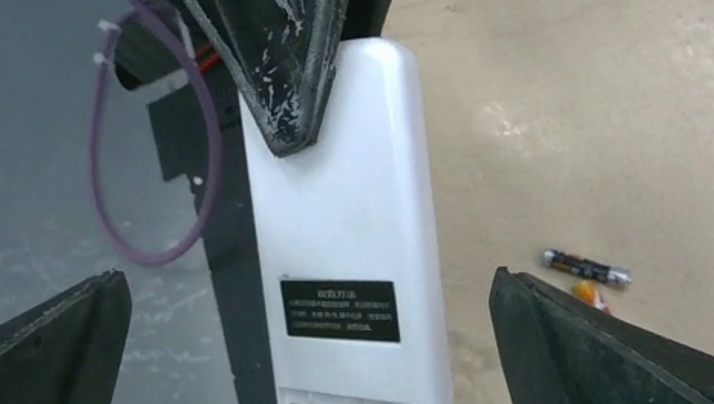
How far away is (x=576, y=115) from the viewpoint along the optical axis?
0.379 metres

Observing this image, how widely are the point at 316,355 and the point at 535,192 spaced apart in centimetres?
21.8

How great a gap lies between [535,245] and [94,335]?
0.933ft

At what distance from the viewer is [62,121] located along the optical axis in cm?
49.3

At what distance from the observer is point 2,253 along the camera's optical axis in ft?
1.551

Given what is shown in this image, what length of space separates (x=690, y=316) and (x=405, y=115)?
0.771ft

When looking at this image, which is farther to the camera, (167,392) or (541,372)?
(167,392)

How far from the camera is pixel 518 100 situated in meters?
0.393

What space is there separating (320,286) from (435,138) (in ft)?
0.756

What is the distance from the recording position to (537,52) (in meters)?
0.398

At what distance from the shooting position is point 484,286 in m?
0.368

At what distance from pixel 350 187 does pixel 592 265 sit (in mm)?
211

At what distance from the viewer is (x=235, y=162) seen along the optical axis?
0.432m

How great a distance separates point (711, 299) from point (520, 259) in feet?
0.300

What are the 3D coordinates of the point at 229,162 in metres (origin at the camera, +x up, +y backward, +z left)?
(0.026, -0.433, 0.084)

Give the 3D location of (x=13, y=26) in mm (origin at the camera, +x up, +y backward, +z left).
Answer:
(151, -546, 297)

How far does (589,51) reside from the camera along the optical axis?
0.388 m

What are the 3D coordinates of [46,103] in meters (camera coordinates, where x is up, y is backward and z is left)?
(0.077, -0.504, 0.244)

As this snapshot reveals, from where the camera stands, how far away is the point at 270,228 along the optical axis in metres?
0.193

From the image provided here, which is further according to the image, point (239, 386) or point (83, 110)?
point (83, 110)

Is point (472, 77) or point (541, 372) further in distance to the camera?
point (472, 77)

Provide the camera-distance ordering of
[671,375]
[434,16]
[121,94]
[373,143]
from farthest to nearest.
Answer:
1. [121,94]
2. [434,16]
3. [373,143]
4. [671,375]

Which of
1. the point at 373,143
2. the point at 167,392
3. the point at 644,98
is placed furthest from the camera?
the point at 167,392
